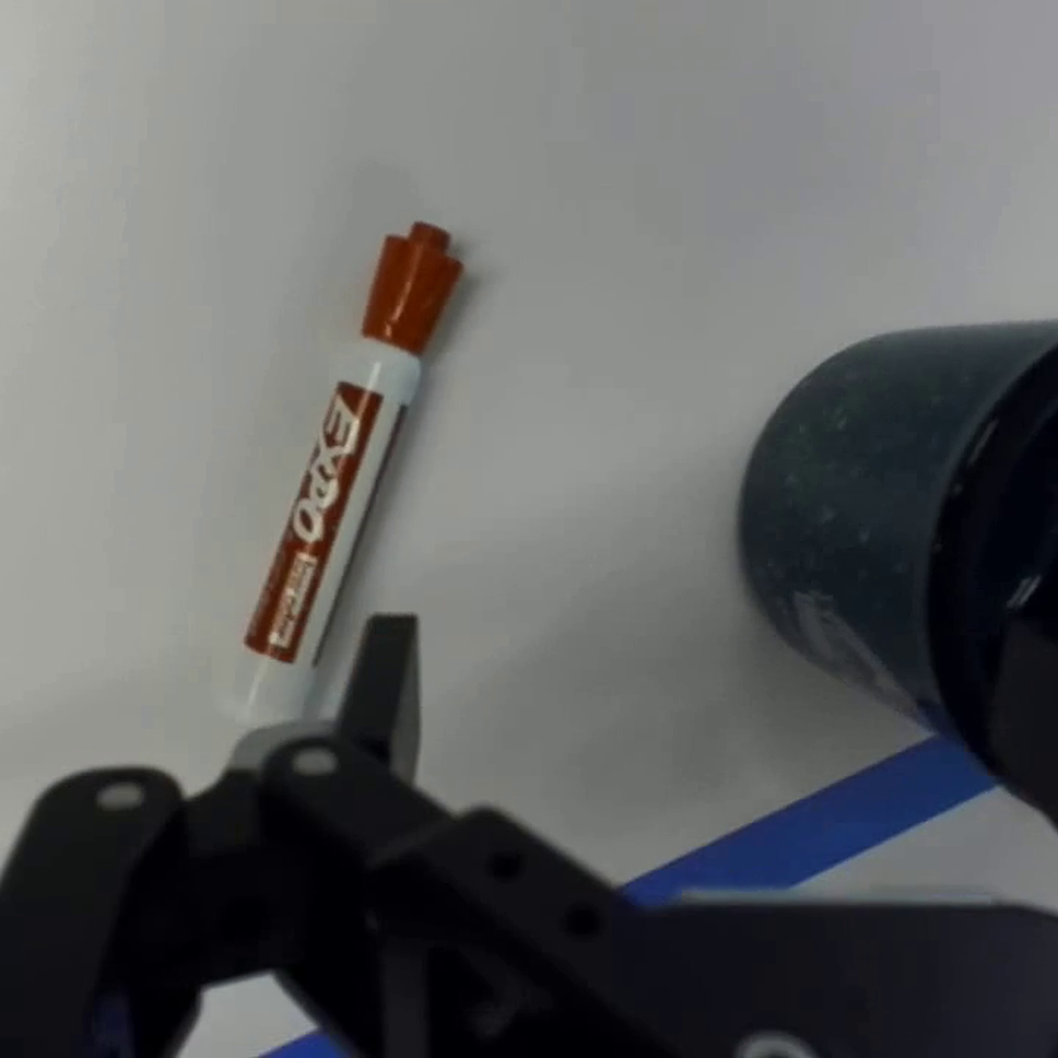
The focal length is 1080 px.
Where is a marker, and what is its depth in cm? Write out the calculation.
Position in the image: (379, 362)
Edges: (307, 463), (377, 487)
Apparent size = sqrt((377 - 307)**2 + (487 - 463)**2) = 74 px
Real size ~ 1.6 cm
Distance from the camera = focal length * real size / apparent size = 1080 * 1.6 / 74 = 23.4 cm
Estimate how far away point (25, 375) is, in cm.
23.7
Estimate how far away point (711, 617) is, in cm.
28.3
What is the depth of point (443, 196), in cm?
25.2
